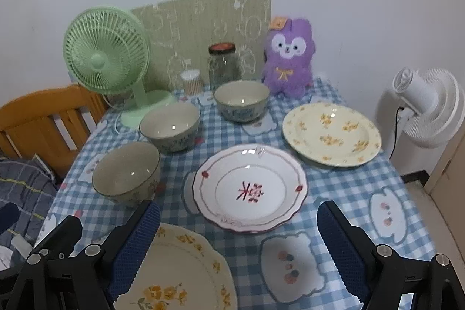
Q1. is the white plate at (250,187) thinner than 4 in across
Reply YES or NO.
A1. NO

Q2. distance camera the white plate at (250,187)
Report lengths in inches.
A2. 14.5 in

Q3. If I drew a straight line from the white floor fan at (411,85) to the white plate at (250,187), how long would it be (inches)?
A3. 22.1 in

